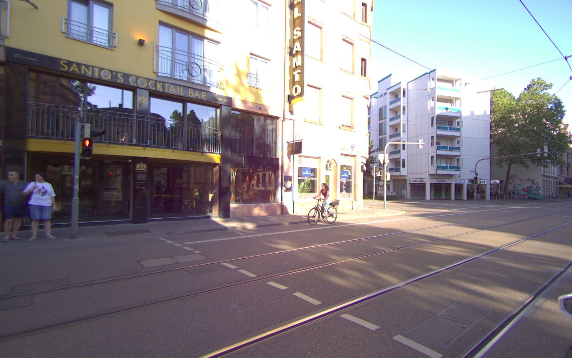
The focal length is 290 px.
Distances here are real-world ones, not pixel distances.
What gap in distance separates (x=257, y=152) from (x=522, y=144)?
5196 centimetres

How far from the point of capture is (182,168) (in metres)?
20.2

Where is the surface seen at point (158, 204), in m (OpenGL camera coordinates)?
(-8.29, -1.43, -18.77)

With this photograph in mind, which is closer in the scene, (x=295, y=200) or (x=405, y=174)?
(x=295, y=200)

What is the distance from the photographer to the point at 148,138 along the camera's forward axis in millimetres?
11598

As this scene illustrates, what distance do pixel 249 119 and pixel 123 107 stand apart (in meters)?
5.63

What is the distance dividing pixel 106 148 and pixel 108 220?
8.23ft

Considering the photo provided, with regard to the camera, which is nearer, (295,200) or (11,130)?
(11,130)

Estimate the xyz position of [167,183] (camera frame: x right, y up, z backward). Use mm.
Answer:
(-7725, -121, -18805)

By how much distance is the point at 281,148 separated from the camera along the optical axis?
50.5 feet

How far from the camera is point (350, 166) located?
19.9 meters

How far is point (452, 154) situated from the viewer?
4473 cm

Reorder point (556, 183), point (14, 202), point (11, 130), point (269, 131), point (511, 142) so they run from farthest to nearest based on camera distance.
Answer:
point (556, 183) > point (511, 142) > point (269, 131) > point (11, 130) > point (14, 202)

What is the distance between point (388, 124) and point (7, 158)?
50.1 meters

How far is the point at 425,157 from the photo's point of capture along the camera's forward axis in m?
43.6

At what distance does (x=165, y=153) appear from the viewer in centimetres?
1121

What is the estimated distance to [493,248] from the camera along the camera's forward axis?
7.36 metres

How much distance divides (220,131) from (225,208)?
3.34m

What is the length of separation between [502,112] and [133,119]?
55999 mm

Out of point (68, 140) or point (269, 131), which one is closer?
point (68, 140)

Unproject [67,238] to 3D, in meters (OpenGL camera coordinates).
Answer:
(-6.07, -1.52, -8.08)

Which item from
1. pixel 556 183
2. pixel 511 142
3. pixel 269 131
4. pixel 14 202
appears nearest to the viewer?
pixel 14 202

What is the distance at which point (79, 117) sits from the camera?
10292 mm
